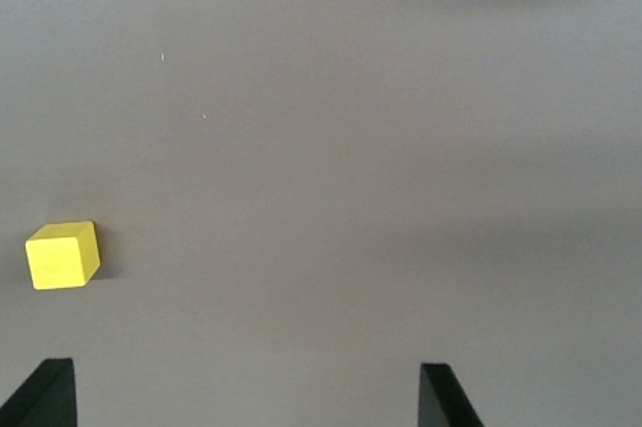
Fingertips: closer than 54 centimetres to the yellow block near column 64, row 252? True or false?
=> True
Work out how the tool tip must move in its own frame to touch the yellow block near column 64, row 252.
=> Left: 19.5 centimetres / down: 6.4 centimetres / forward: 37.1 centimetres
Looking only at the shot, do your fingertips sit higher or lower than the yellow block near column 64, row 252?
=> Lower
